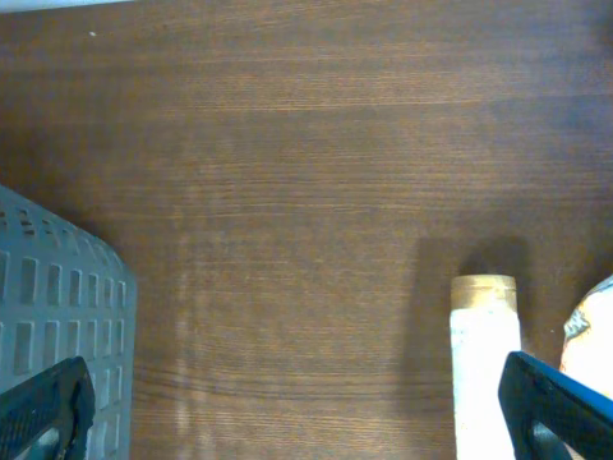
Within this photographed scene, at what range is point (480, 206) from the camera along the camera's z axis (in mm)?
378

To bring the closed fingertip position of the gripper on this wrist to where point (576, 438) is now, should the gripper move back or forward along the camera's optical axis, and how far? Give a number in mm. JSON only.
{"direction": "back", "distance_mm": 28}

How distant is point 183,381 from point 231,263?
4.53 inches

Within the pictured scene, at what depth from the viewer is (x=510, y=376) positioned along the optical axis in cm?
8.9

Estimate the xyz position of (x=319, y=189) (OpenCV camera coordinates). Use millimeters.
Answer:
(13, -39, 398)

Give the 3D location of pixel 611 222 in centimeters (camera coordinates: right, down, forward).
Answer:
(26.5, -0.6, 36.3)

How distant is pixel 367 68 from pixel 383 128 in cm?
6.8

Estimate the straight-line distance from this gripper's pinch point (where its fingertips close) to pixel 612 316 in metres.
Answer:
0.275

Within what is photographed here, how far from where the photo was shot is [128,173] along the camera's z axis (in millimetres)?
425

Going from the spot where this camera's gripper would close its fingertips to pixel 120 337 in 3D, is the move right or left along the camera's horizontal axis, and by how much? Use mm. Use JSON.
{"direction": "left", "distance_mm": 157}

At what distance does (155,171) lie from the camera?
1.383ft

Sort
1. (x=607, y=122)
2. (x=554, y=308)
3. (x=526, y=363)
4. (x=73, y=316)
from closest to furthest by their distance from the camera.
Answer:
1. (x=526, y=363)
2. (x=73, y=316)
3. (x=554, y=308)
4. (x=607, y=122)

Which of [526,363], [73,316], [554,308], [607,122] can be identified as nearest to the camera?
[526,363]

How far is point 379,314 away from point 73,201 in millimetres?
330

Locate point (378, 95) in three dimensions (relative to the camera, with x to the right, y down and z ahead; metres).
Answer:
(0.071, -0.134, 0.412)

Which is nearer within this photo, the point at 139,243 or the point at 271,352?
the point at 271,352

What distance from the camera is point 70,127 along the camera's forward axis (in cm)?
44.4

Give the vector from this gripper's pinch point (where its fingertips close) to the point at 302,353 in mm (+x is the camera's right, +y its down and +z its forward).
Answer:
(-1, 75, 273)

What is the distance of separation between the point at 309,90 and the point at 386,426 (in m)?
0.322

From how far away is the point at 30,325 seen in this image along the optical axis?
0.229m

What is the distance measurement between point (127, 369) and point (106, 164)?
0.210 meters

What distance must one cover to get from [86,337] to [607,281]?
14.97 inches

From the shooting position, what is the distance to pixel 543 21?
40.9cm

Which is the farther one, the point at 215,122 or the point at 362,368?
the point at 215,122

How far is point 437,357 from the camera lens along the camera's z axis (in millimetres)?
355

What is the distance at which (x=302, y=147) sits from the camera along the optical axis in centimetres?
41.0

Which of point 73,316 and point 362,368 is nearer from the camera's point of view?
point 73,316
